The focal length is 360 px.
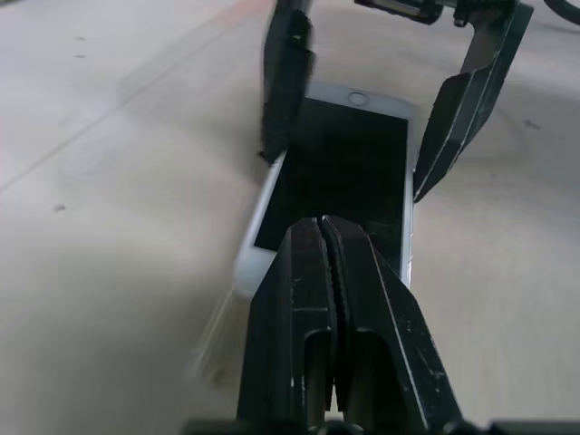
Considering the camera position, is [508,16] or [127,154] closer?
[508,16]

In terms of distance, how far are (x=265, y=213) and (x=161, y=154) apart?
0.205 feet

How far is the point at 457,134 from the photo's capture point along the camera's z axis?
122 millimetres

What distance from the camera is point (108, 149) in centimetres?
16.0

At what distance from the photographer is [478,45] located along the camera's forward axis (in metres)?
0.126

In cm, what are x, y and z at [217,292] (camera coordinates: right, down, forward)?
(-2.4, 2.4, 11.6)

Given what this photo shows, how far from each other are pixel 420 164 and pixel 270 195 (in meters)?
0.058

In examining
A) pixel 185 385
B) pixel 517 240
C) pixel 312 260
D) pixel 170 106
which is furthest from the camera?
pixel 170 106

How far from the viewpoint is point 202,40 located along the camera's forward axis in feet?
0.739

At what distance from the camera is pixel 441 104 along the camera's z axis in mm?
129

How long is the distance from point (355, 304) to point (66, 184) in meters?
0.137

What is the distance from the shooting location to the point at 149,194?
0.142 metres

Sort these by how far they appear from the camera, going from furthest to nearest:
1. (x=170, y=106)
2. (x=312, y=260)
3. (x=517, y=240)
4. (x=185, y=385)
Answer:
(x=170, y=106), (x=517, y=240), (x=185, y=385), (x=312, y=260)

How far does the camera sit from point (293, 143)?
148mm

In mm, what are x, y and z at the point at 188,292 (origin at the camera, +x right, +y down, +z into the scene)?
(-32, 24, 115)

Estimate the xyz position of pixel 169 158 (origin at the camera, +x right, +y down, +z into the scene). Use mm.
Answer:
(-52, -26, 156)

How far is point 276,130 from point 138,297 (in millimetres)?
78

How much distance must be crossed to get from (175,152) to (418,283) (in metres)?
0.113

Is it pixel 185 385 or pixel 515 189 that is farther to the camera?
pixel 515 189

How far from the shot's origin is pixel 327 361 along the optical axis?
60 millimetres

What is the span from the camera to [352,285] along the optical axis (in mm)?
65

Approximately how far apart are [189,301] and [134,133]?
9.5 centimetres

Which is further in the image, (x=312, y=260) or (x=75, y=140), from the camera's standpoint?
(x=75, y=140)
